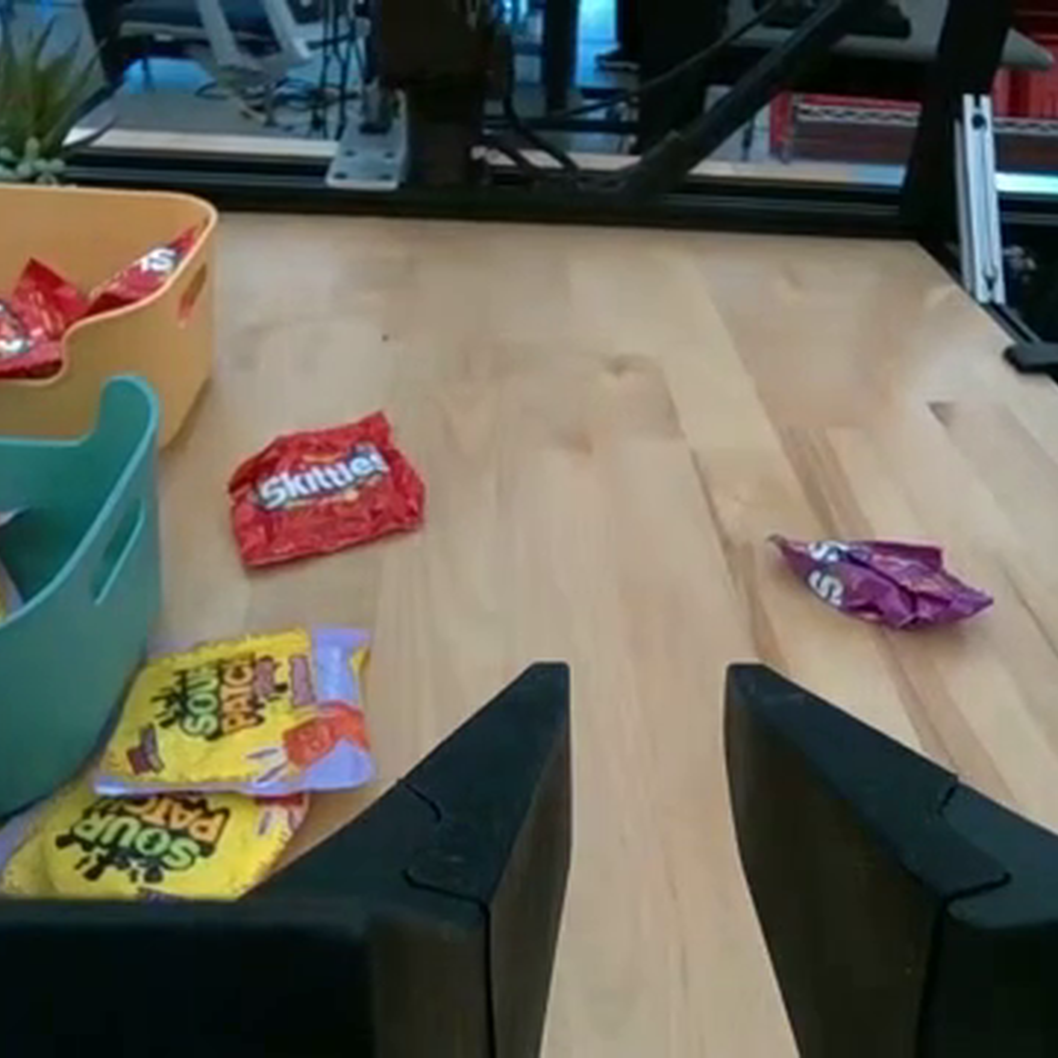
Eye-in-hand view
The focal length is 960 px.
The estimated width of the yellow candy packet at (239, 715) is 73mm.
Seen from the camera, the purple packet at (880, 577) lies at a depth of 372mm.
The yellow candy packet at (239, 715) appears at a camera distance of 295mm.
